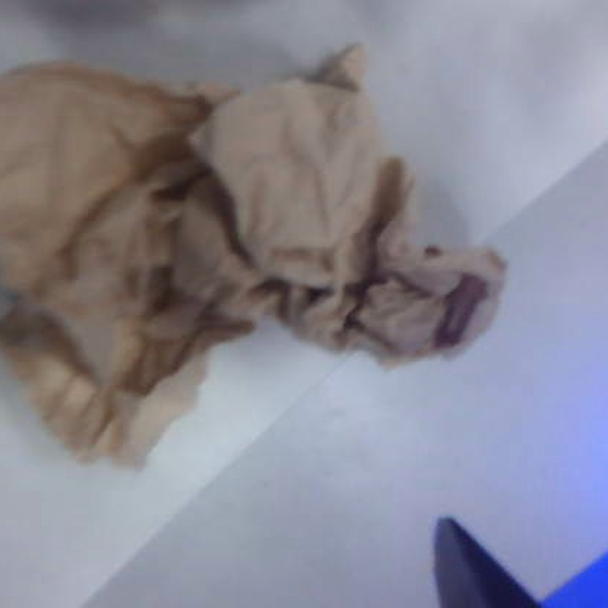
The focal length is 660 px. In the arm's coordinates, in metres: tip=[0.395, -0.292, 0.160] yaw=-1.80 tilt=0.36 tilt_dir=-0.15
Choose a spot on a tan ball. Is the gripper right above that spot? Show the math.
Tan ball: pixel (199, 242)
Spot straight below the gripper: (210, 373)
Error right in the image ≈ -0.001 m
Error up in the image ≈ 0.036 m
Image right, in the arm's axes = (cos(yaw), sin(yaw)) = (cos(-1.80), sin(-1.80)) = (-0.227, -0.974)
Image up, in the arm's axes = (-sin(yaw), cos(yaw)) = (0.974, -0.227)
Move = error right · image right + error up · image up = -0.001 · (-0.227, -0.974) + 0.036 · (0.974, -0.227) = (0.035, -0.007) m
New position = tip + move = (0.395, -0.292) + (0.035, -0.007) = (0.430, -0.299) m
Length of the move = √(0.035² + (-0.007)²) = 0.036 m
Lined up (within 0.02 m)? 0.036 ≥ 0.02, so no
